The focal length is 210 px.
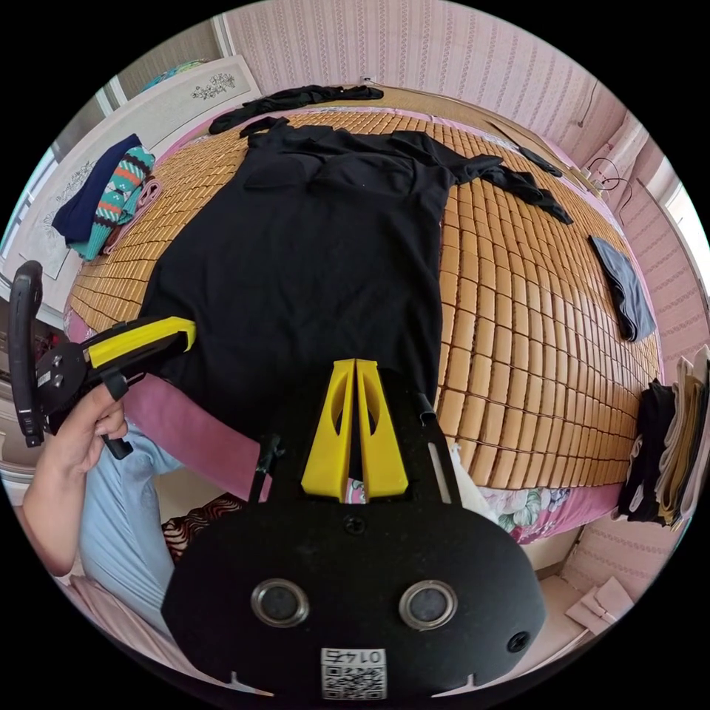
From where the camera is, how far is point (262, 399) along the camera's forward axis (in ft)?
0.519

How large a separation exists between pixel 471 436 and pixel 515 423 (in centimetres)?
4.8

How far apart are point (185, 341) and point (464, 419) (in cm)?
26.5

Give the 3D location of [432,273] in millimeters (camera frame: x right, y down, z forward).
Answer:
(71, -79, 166)

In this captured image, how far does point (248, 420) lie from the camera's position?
0.156 m

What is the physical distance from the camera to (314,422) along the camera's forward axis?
3.09 inches

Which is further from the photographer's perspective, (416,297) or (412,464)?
(416,297)

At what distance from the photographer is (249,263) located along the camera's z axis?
18.6 centimetres

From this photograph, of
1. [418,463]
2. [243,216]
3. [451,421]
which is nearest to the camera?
[418,463]

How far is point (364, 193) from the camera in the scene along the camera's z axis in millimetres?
196

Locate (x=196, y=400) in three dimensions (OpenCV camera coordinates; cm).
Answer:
(-14.6, 3.5, 16.0)

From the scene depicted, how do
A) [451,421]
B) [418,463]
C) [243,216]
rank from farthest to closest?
[243,216], [451,421], [418,463]

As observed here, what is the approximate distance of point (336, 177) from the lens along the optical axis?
0.659 feet

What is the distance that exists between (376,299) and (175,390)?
216mm

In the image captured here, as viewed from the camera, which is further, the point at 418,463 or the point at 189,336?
the point at 189,336

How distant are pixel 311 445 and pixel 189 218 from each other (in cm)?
39.1

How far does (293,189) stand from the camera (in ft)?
0.692

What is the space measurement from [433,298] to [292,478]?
0.161 m

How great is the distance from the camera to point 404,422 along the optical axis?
0.078 meters

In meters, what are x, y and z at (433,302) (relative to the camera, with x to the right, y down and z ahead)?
(0.067, -0.049, 0.160)

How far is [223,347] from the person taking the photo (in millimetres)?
168

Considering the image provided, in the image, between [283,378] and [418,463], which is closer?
[418,463]

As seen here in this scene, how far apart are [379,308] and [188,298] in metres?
0.204
